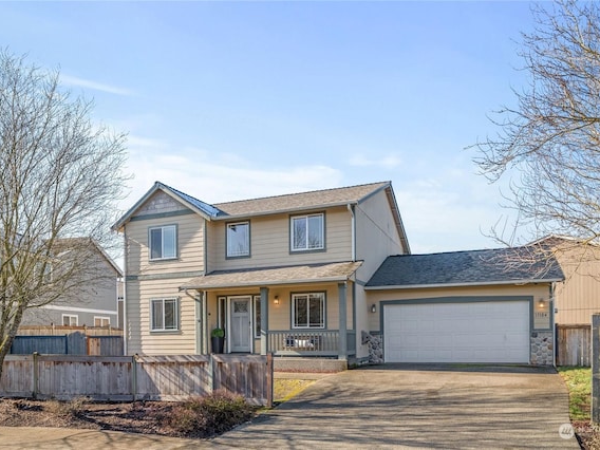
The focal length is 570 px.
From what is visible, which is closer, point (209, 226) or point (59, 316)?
point (209, 226)

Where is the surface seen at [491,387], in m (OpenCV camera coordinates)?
(4.32, 3.65, 12.76)

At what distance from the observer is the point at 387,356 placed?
19.1 meters

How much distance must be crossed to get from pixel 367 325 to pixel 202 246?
21.3 ft

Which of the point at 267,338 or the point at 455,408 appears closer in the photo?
the point at 455,408

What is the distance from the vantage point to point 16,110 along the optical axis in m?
12.0

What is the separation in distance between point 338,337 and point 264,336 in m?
2.43

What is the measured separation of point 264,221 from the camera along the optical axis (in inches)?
792

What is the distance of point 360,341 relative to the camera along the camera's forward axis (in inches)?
738

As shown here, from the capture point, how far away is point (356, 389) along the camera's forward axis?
13.1 metres

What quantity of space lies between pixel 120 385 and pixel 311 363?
609cm

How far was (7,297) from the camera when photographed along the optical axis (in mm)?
12098

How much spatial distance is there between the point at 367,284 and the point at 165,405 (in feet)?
30.8

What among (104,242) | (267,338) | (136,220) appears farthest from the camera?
(136,220)

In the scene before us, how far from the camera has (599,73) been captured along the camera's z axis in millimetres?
8055

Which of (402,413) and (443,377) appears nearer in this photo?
(402,413)

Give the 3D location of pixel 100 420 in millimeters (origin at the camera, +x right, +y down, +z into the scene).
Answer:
(-3750, 3691, 10665)

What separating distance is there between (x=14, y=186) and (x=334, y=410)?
26.5ft

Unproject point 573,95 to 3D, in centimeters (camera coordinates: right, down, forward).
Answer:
(398, -189, 827)

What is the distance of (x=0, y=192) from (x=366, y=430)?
881cm

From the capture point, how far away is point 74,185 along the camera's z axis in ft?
41.3

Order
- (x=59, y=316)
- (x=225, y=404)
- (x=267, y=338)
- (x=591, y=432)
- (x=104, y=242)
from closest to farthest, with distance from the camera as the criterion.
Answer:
(x=591, y=432)
(x=225, y=404)
(x=104, y=242)
(x=267, y=338)
(x=59, y=316)

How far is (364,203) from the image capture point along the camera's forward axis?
1982 cm
